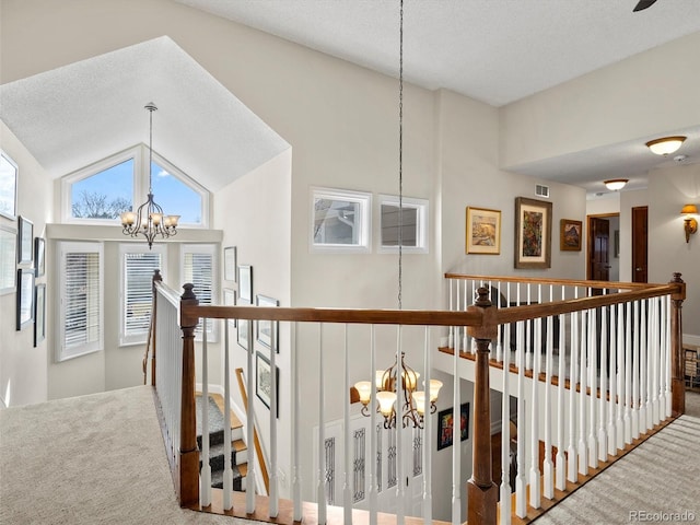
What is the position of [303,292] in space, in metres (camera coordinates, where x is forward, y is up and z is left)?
(4.03, -0.31, 0.49)

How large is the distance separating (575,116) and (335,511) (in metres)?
4.79

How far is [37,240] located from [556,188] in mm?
7111

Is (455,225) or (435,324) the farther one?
(455,225)

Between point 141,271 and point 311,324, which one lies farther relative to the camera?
point 141,271

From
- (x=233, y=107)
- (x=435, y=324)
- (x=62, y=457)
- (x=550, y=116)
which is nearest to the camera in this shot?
(x=435, y=324)

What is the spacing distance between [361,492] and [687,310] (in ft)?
15.4

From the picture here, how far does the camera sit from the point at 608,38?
3.70 meters

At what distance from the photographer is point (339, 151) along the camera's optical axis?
426 centimetres

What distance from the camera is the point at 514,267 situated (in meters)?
5.60

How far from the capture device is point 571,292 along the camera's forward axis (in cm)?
586

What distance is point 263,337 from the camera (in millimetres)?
4715

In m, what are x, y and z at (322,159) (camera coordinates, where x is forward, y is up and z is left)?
(4.14, 1.11, 0.30)

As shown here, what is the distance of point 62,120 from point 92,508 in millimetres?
3612

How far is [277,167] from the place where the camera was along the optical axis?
4301 millimetres

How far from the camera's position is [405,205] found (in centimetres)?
480

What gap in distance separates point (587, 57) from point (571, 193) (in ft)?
8.95

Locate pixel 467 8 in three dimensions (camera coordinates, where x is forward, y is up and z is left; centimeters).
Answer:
(327, 216, -100)

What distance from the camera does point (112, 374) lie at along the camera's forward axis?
601cm

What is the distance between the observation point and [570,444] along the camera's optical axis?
1.97m

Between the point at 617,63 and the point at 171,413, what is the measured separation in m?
5.24

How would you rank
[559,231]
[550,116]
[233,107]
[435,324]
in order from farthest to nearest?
[559,231], [550,116], [233,107], [435,324]

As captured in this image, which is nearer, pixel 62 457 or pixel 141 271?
pixel 62 457
